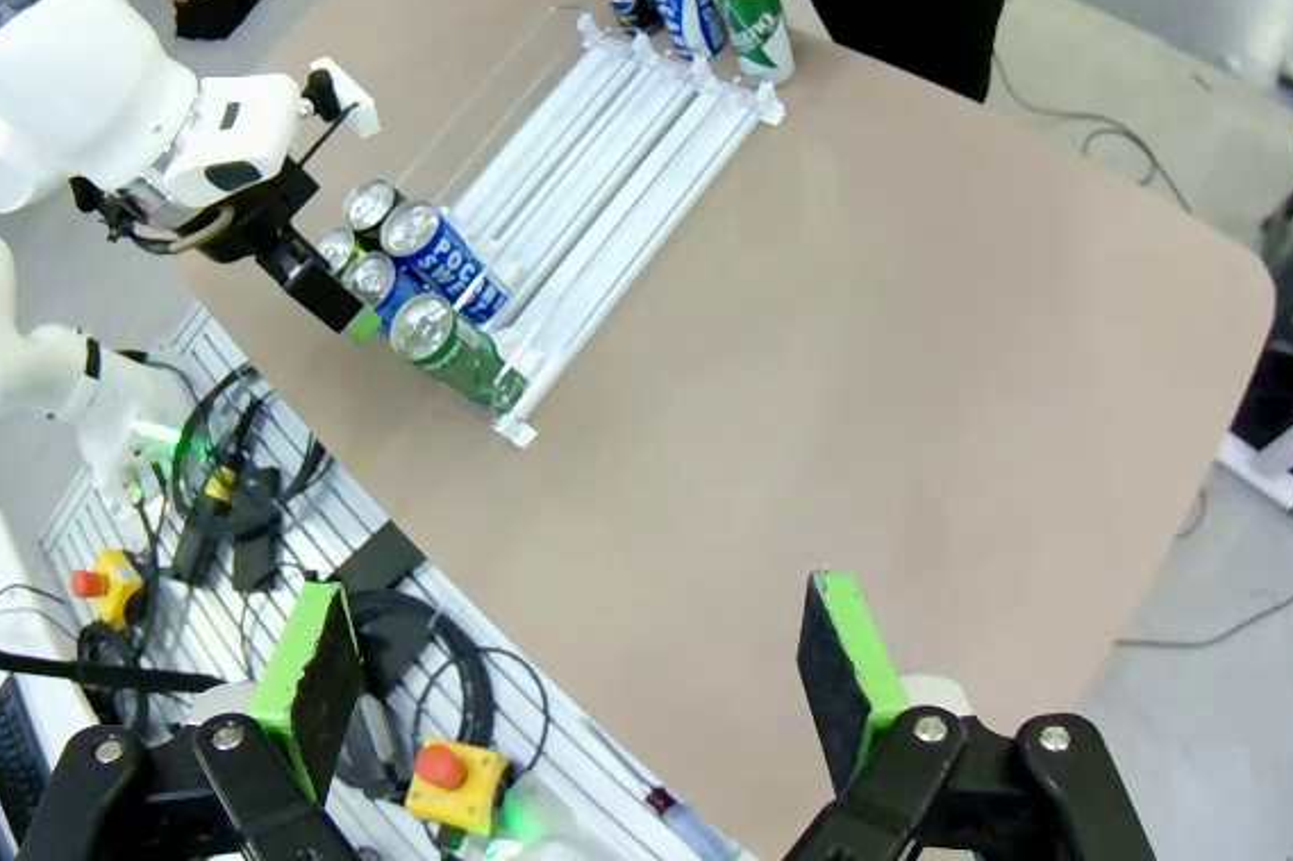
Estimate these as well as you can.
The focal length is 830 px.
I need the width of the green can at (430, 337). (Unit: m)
0.047 m.
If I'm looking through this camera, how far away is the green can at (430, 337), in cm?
58.2 cm.
